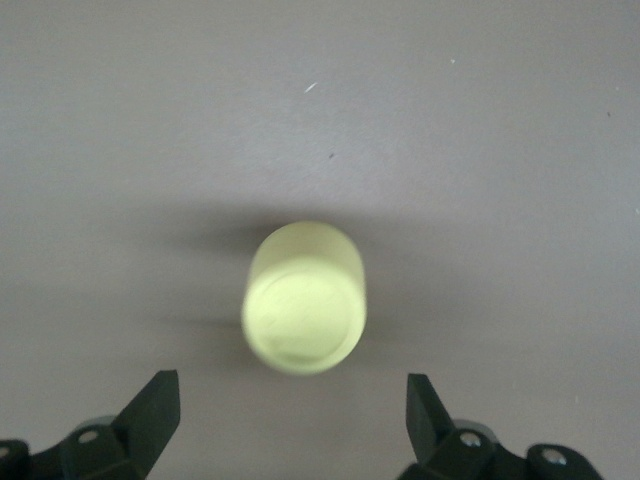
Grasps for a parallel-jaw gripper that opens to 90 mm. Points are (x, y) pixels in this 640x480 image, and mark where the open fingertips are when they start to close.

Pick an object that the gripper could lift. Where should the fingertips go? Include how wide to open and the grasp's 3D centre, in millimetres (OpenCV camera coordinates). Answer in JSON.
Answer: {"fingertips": [[232, 288], [377, 292]], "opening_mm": 78, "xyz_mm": [-9, 26, 209]}

